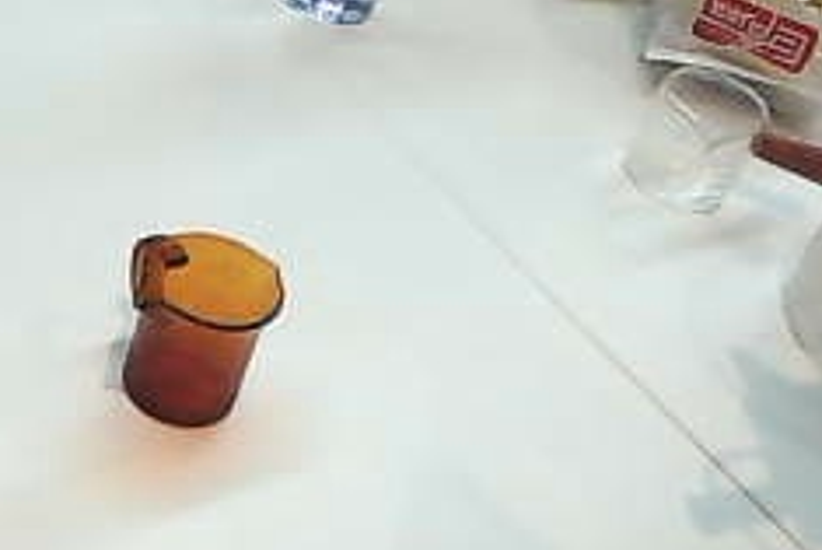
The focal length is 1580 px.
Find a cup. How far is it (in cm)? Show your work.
Location: (204, 292)
Edge pixels: (196, 426), (209, 234)
Size in the image = √((209 − 196)² + (426 − 234)²) = 192 px
True size ≈ 8.1 cm
Distance = focal length × true size / size in the image = 1580 × 8.1 / 192 = 66.7 cm
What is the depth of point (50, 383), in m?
0.67
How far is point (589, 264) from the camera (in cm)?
81.9
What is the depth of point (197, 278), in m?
0.66
